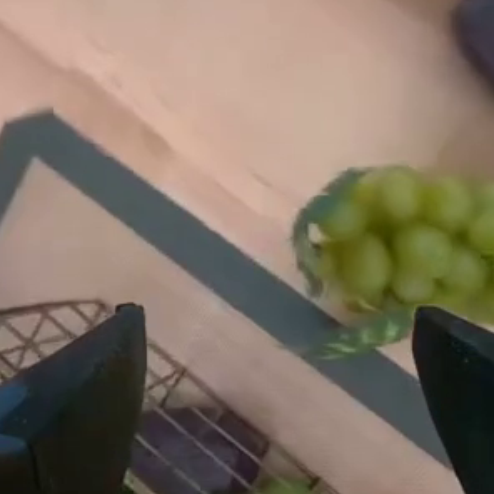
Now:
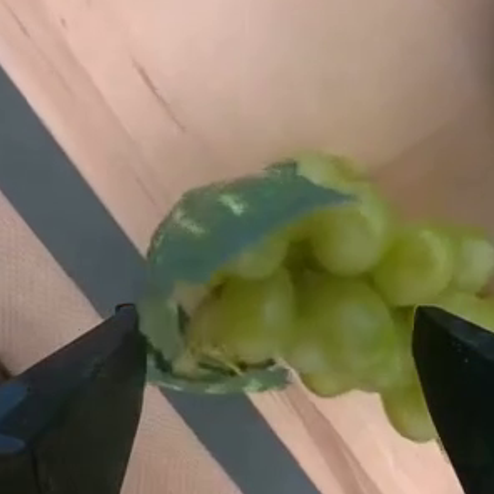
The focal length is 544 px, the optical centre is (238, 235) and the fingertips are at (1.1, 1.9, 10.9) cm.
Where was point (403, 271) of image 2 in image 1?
[441, 208]
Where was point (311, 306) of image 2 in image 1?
[395, 248]
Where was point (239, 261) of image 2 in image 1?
[327, 230]
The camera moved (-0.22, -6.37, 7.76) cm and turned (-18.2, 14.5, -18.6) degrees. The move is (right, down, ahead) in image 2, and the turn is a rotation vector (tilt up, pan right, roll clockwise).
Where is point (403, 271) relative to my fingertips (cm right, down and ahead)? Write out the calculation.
Match in image 1: (441, 208)
Lens distortion: small
With the camera's turn undone = (441, 208) rotated by (18.2, -14.5, 18.6) degrees = (328, 81)
Parallax in y = 81 - 271 = -190 px
Pixels from centre = 81 - 235 = -154 px
Depth = (focal length * move down - pixels from centre * move ahead) / parallax = (544 * (-6.37) - (-154) * 7.76) / (-190) = (-3465.28 - (-1195.04)) / (-190) = -2270.24 / (-190) = 11.9 cm
Right of the camera = (x - centre x) * depth / focal length = (403 - 238) * 11.9 / 544 = 3.6 cm
Down from the camera = (y - centre y) * depth / focal length = (271 - 235) * 11.9 / 544 = 0.8 cm
From the fingertips = (right, down, depth) - fingertips = (3.6, 0.8, 11.9) - (1.1, 1.9, 10.9) = (2.5, -1.1, 1.0) cm
Between the fingers? maybe
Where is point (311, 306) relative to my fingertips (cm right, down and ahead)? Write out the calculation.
Match in image 1: (395, 248)
Lens distortion: small
With the camera's turn undone = (395, 248) rotated by (18.2, -14.5, 18.6) degrees = (273, 104)
Parallax in y = 104 - 306 = -202 px
Pixels from centre = 104 - 235 = -131 px
Depth = (focal length * move down - pixels from centre * move ahead) / parallax = (544 * (-6.37) - (-131) * 7.76) / (-202) = (-3465.28 - (-1016.56)) / (-202) = -2448.72 / (-202) = 12.1 cm
Right of the camera = (x - centre x) * depth / focal length = (311 - 238) * 12.1 / 544 = 1.6 cm
Down from the camera = (y - centre y) * depth / focal length = (306 - 235) * 12.1 / 544 = 1.6 cm
From the fingertips = (right, down, depth) - fingertips = (1.6, 1.6, 12.1) - (1.1, 1.9, 10.9) = (0.5, -0.3, 1.2) cm
Between the fingers? maybe
